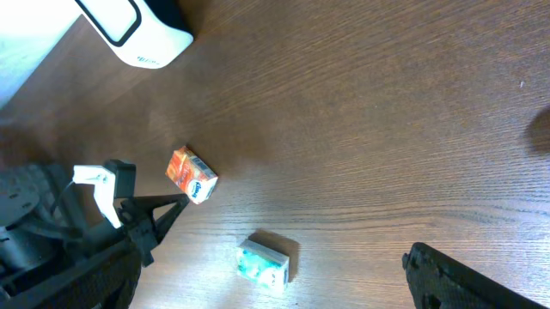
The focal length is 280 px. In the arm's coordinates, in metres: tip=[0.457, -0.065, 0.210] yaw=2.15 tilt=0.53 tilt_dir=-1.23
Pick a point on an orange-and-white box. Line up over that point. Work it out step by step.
Orange-and-white box: pixel (192, 175)
Where the gripper would land: (383, 131)
Offset right in the image ~ -0.249 m
Offset up in the image ~ -0.090 m
Image right, in the arm's axes = (cos(yaw), sin(yaw)) = (cos(2.15), sin(2.15)) = (-0.547, 0.837)
Image up, in the arm's axes = (-sin(yaw), cos(yaw)) = (-0.837, -0.547)
Move = offset right * image right + offset up * image up = -0.249 * (-0.547, 0.837) + (-0.090) * (-0.837, -0.547) = (0.212, -0.159) m
Goal = tip + move = (0.457, -0.065) + (0.212, -0.159) = (0.669, -0.224) m
Distance to move = sqrt(0.212**2 + (-0.159)**2) = 0.265 m
Lined up to begin with (within 0.02 m)? 0.265 >= 0.02, so no
